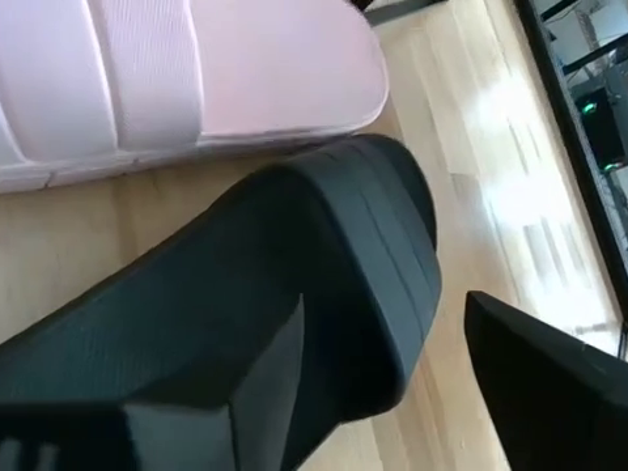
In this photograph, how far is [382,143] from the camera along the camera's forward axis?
18.3cm

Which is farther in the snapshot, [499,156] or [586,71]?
[586,71]

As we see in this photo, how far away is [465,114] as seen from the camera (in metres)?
0.347

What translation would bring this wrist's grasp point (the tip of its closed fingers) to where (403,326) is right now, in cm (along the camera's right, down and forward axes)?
(1.0, 1.1, 3.1)

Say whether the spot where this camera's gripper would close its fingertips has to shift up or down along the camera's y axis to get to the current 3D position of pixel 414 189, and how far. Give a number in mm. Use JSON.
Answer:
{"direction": "up", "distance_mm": 39}

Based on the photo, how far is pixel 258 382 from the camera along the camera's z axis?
6.9cm

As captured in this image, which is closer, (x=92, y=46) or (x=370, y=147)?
(x=92, y=46)

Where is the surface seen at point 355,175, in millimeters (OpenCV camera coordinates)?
(15, -20, 146)

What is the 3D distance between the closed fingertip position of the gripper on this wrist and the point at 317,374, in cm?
5.2

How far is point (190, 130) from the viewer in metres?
0.135

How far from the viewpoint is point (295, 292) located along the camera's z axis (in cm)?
14.0

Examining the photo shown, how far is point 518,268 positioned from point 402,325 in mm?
236

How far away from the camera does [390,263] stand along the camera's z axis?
14.3 cm

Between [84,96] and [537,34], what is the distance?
1.862 ft

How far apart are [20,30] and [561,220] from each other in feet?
1.492

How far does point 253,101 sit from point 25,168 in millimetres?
82

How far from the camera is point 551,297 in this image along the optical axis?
13.95 inches

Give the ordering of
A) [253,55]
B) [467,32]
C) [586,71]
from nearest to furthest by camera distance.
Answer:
[253,55]
[467,32]
[586,71]

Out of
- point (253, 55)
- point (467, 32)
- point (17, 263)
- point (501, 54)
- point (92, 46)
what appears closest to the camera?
point (92, 46)

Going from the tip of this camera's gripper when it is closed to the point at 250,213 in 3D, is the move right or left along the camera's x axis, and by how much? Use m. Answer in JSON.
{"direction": "left", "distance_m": 0.040}

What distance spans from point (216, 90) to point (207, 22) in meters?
0.032

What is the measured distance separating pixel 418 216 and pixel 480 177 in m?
0.184

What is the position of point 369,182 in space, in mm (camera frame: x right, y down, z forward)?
(20, -19, 151)

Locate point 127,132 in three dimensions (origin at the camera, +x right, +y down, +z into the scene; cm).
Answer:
(-5.2, -2.9, 12.3)

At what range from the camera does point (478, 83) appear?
1.252 feet

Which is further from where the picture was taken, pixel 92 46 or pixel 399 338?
pixel 399 338

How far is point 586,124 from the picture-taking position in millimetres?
2656
